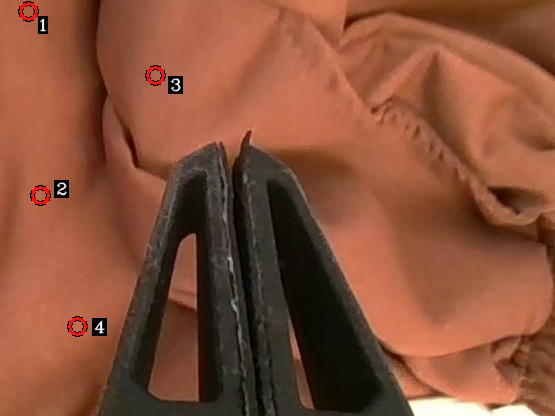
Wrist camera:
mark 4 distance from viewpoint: 22 centimetres.
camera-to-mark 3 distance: 20 centimetres.
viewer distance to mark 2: 22 centimetres.
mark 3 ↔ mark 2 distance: 5 centimetres.
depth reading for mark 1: 22 centimetres.
